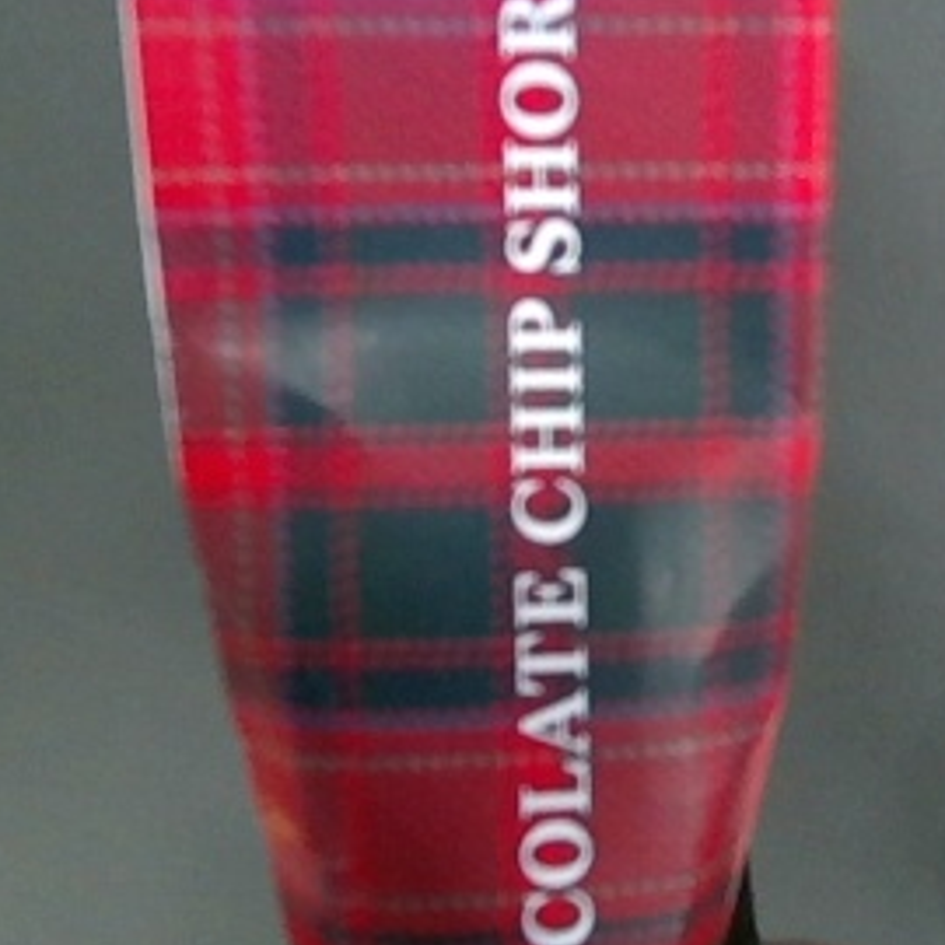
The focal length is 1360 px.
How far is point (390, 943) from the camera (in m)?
0.08
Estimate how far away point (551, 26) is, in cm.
6.6
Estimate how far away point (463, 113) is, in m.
0.07
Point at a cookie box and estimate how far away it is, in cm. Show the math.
Pixel: (505, 379)
Opposite edges: (173, 413), (817, 413)
Size in pixels = 817 - 173 = 644 px
Physical size ≈ 3.4 cm
Depth = focal length · physical size / size in pixels = 1360 · 3.4 / 644 = 7.2 cm
